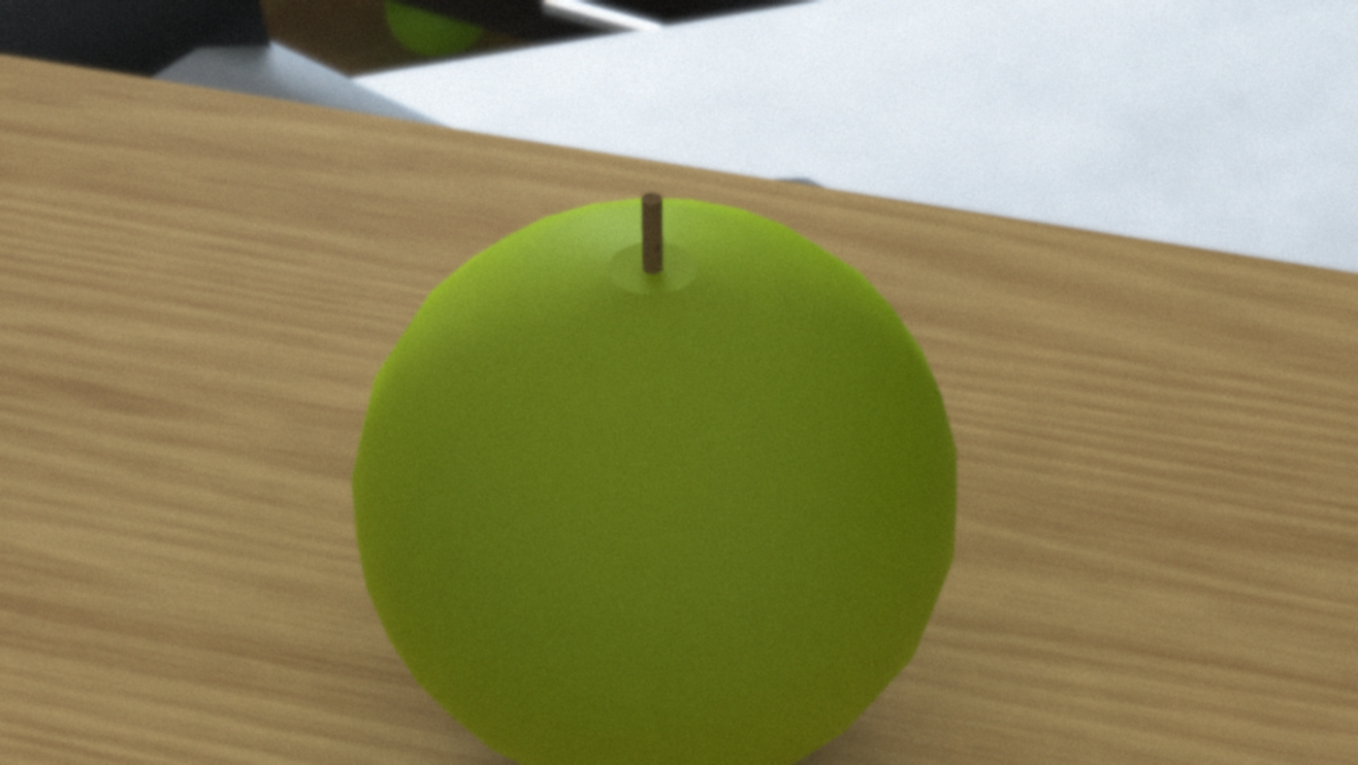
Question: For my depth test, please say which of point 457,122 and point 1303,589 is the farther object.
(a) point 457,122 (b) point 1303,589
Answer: a

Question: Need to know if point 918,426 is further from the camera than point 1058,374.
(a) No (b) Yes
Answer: a

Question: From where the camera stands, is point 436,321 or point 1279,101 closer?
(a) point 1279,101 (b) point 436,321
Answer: b

